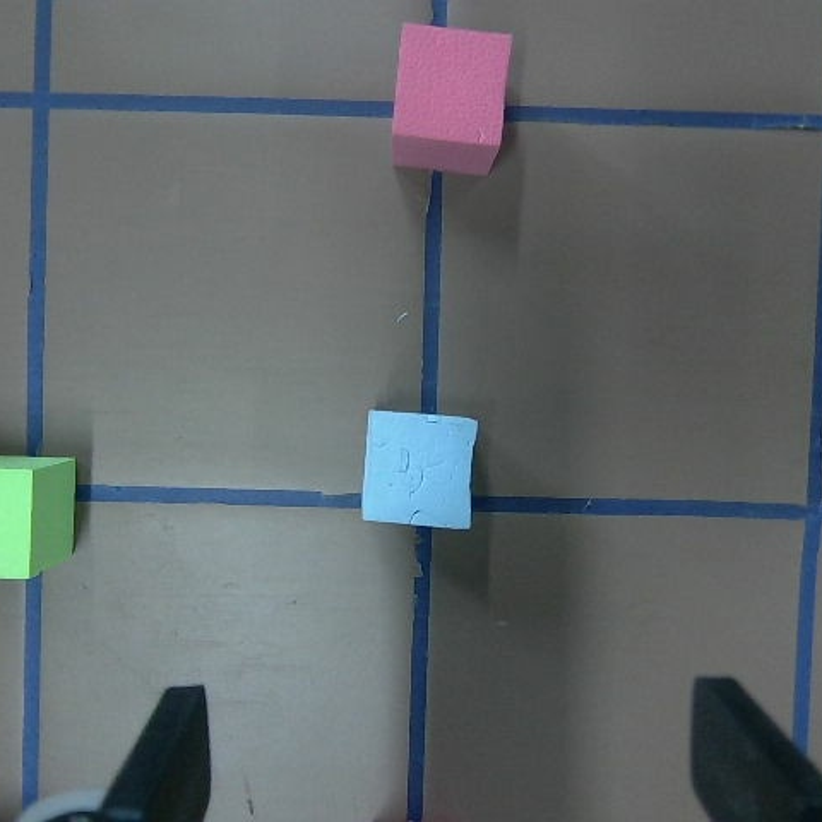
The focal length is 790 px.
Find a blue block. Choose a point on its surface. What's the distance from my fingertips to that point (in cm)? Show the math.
Where the fingertips would meet: pixel (444, 699), depth ≈ 16.0 cm
Blue block: pixel (418, 461), depth ≈ 42.8 cm
Ahead = object depth − fingertip depth = 42.8 − 16.0 = 26.8 cm
Right of the fingertips ≈ 0.7 cm
Down from the fingertips ≈ -3.2 cm
Distance = √(ahead² + right² + down²) = √(26.8² + 0.7² + (-3.2)²) = 27.0 cm
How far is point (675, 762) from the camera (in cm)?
49.2
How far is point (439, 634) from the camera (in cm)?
48.9
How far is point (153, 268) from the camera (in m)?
0.481
